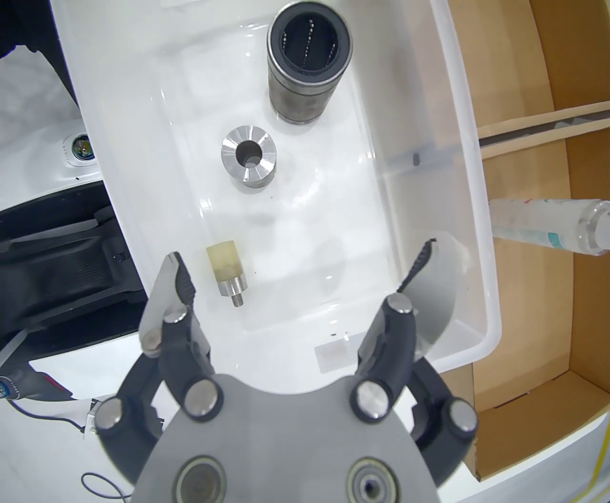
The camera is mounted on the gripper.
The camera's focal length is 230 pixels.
(1) Would the small stud @ (225, 270) make it through a 1.2 centimeters-wide passage?
Solution: no
(2) The dark ribbed sleeve @ (308, 61) is how far from the small stud @ (225, 270)?
Solution: 18 centimeters
(3) Sanity check: how long is the small stud @ (225, 270) really?
Solution: 6 centimeters
(4) Which object lies further away from the lens, the shiny metal bushing @ (248, 154) or the small stud @ (225, 270)?
Solution: the small stud
(5) For this image, determine the depth of the dark ribbed sleeve @ (308, 61).
Solution: 16 centimeters
